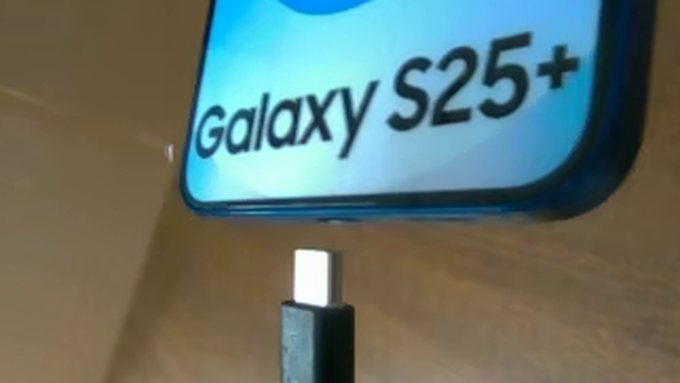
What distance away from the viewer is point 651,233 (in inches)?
13.85

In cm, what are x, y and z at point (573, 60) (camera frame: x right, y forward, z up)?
(2.2, 6.6, 1.2)

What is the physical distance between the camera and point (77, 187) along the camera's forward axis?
793 mm

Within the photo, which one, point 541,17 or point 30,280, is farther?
point 30,280

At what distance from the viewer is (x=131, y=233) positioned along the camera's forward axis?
0.837 m

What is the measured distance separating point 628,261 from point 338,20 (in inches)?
12.26

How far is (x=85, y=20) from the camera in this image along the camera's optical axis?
75.8 cm

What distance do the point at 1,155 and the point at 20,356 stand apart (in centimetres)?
24.4

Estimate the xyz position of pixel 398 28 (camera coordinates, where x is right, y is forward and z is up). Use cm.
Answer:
(0.7, 8.3, 1.9)

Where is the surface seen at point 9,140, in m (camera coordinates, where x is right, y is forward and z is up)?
(-0.364, 0.746, 0.055)

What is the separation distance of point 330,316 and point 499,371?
13.26 inches

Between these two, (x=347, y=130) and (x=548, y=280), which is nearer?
(x=347, y=130)

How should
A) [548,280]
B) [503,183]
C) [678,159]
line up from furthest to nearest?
1. [548,280]
2. [678,159]
3. [503,183]

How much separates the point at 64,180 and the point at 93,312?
0.169 m

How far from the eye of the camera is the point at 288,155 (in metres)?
0.092

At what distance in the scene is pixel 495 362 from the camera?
40.2 cm

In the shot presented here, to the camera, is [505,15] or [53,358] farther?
[53,358]

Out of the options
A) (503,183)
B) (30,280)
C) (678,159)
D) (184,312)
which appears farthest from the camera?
(30,280)

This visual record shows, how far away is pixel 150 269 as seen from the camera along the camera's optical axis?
0.847m

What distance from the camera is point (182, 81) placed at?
0.830 m

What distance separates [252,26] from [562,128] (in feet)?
0.186

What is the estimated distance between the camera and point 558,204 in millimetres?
64
